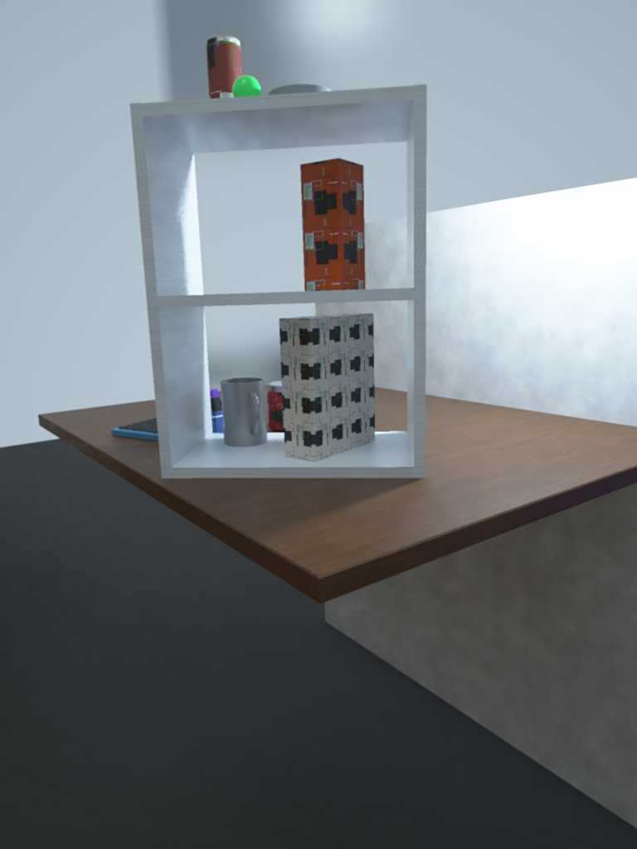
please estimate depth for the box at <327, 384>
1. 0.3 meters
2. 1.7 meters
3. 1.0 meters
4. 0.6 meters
3.

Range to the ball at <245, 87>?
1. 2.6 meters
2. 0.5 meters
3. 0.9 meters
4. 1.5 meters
3.

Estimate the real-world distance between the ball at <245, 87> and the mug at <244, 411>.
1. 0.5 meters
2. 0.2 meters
1.

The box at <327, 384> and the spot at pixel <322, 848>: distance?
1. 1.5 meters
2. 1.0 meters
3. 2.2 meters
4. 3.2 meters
2.

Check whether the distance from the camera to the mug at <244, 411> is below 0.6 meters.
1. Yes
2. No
2.

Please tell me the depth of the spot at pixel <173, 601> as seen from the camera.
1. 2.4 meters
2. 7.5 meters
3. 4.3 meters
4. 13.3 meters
1.

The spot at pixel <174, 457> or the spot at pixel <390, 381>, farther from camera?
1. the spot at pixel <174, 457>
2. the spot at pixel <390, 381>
2.

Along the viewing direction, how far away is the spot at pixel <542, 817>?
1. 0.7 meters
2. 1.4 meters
2.

